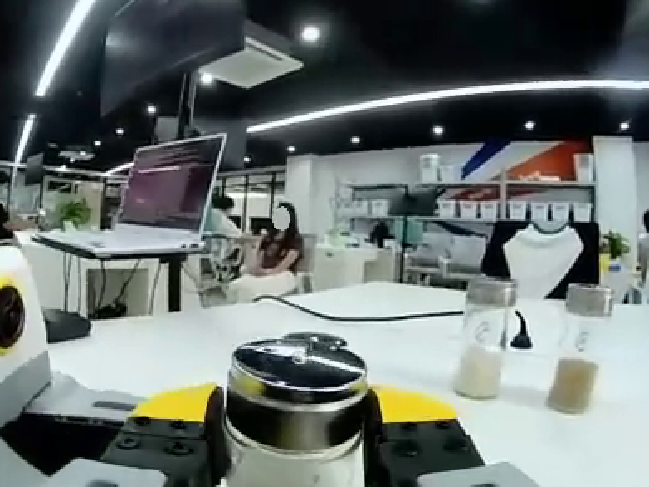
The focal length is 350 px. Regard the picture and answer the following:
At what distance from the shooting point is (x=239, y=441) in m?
0.092

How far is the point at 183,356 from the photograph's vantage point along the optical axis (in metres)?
0.402

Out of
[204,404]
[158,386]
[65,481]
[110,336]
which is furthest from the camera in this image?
[110,336]

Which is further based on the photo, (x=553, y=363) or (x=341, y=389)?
(x=553, y=363)

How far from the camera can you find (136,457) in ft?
0.192

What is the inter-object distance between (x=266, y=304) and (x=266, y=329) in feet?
0.671

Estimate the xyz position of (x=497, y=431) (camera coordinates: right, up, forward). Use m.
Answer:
(0.154, -0.164, 0.249)

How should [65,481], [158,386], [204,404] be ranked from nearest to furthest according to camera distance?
[65,481]
[204,404]
[158,386]

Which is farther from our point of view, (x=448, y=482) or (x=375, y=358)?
(x=375, y=358)

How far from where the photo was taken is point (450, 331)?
57.9cm

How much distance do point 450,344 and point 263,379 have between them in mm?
482

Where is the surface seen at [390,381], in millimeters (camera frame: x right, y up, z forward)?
(78, -157, 375)

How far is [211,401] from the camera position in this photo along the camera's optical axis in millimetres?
92

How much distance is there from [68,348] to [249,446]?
0.404m

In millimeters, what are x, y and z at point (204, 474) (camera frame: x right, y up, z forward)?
(-25, -52, 63)

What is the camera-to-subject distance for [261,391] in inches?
3.56

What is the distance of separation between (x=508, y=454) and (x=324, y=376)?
0.224 meters

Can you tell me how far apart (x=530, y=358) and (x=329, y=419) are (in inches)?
17.85

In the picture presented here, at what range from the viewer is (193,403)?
8.6cm

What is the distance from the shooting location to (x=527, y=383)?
339 mm

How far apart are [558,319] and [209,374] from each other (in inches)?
26.67

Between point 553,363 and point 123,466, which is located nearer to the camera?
point 123,466

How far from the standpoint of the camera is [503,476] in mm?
56
